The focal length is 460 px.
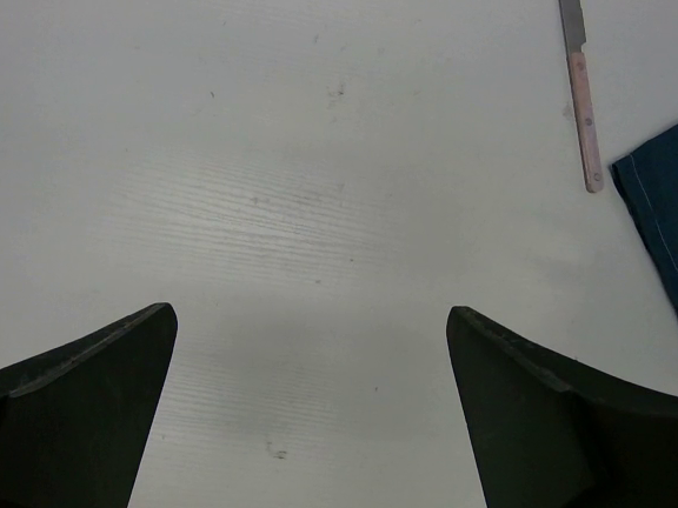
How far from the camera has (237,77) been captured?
13.27 inches

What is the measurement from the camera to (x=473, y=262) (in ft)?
1.190

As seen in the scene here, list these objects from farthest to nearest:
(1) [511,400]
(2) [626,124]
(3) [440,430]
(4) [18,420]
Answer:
(2) [626,124]
(3) [440,430]
(1) [511,400]
(4) [18,420]

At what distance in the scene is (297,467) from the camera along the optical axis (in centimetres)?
33.4

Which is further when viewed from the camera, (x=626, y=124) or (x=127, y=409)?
(x=626, y=124)

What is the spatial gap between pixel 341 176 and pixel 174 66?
0.145 meters

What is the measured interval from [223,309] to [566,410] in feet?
0.922

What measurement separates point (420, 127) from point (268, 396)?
0.234m

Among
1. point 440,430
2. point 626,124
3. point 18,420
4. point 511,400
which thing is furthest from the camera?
point 626,124

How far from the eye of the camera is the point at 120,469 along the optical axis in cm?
10.9

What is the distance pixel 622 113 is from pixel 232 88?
1.049 feet

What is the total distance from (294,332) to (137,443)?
8.63 inches

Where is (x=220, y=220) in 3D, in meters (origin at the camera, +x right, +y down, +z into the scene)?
(-0.086, -0.024, 0.331)

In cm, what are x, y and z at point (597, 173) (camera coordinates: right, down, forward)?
(21.0, -6.6, 37.7)

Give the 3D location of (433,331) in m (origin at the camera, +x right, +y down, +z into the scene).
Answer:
(0.073, 0.059, 0.355)

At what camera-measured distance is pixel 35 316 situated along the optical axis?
30.9 cm

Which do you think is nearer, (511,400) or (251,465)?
(511,400)

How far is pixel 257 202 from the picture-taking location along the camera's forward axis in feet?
1.103

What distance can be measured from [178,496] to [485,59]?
0.406 meters

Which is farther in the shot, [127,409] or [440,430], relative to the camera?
[440,430]

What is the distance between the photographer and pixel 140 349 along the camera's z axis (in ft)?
0.399

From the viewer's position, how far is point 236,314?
33.1 centimetres

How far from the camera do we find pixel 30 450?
0.076 meters
